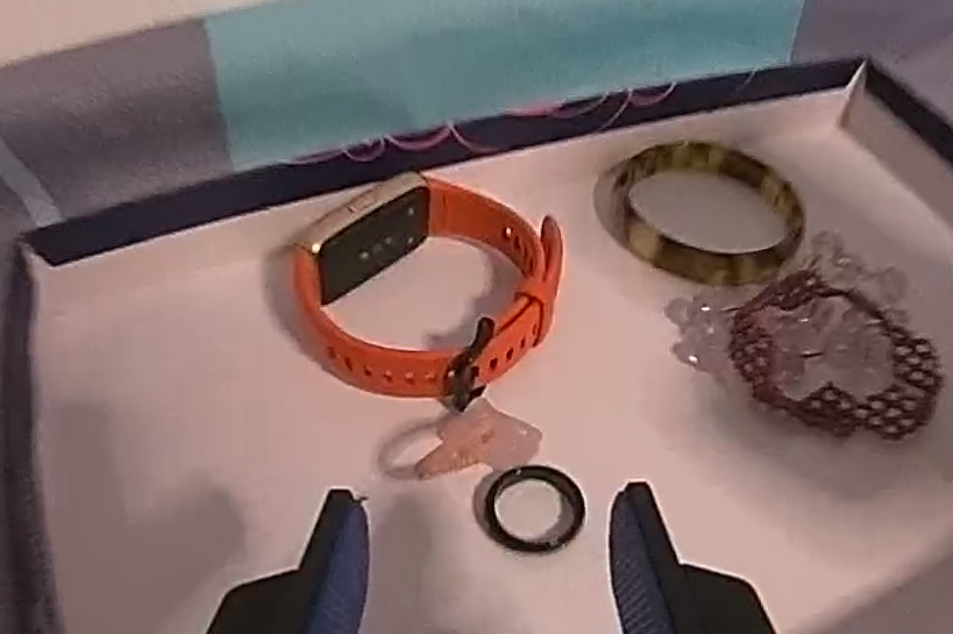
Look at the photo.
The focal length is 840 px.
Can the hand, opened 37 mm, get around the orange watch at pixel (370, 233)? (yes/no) no
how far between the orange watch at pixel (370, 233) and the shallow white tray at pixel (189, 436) 72 mm
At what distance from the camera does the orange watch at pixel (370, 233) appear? 222 mm
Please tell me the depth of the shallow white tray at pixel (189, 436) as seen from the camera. 194 mm
